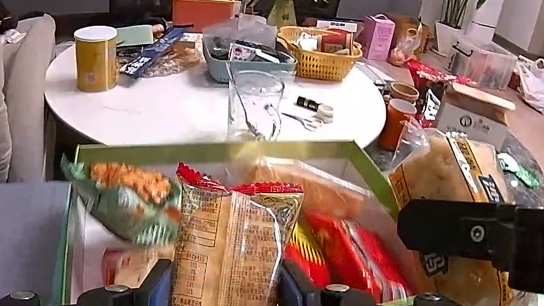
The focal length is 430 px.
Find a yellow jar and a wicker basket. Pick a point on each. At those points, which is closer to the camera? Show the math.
Yellow jar: at (96, 43), depth: about 75.0 cm
Wicker basket: at (322, 66), depth: about 91.8 cm
Depths: 75.0 < 91.8
Closer to the camera: yellow jar
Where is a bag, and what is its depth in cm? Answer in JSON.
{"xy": [538, 89], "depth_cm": 218.9}
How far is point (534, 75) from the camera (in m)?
2.224
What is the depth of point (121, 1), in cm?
208.4
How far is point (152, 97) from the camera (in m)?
0.805
